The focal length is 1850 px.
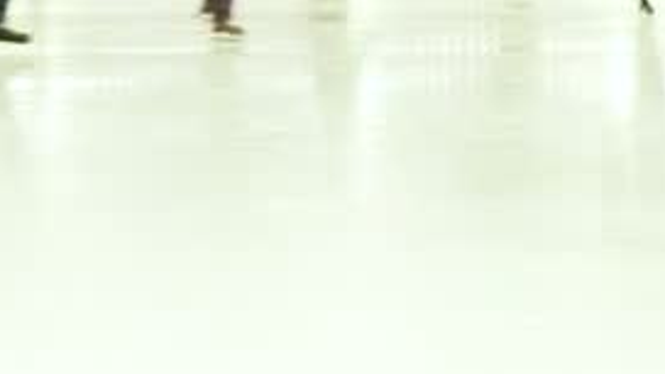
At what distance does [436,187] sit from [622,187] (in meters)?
0.46

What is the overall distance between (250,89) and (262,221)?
2.94 m

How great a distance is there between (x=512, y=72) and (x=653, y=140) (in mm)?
2211

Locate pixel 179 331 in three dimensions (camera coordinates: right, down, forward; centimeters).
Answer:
(-25, 24, 308)

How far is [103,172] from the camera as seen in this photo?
492 centimetres

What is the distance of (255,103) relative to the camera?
21.5 ft

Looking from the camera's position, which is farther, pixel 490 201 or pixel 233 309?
pixel 490 201

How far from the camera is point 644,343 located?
3017 mm

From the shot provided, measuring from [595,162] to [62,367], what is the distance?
2.55 metres

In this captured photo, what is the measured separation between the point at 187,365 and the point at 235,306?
0.43m

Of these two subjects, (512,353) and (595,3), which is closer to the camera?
(512,353)

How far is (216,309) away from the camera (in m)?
3.25

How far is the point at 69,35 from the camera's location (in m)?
10.1

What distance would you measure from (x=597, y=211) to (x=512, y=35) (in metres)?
5.52

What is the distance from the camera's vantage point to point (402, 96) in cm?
677

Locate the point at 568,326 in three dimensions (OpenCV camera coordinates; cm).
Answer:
(39, 23, 313)

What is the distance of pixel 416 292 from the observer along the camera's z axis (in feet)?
11.2

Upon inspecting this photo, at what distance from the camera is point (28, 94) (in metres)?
6.99

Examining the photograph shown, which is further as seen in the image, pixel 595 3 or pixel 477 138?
pixel 595 3

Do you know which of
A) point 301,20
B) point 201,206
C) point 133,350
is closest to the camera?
point 133,350

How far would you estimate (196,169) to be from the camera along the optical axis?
16.3 feet

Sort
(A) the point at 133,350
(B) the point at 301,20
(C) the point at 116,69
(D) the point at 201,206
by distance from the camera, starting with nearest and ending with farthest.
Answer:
(A) the point at 133,350 < (D) the point at 201,206 < (C) the point at 116,69 < (B) the point at 301,20

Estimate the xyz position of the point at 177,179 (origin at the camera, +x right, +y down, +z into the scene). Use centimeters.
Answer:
(-40, -2, 479)
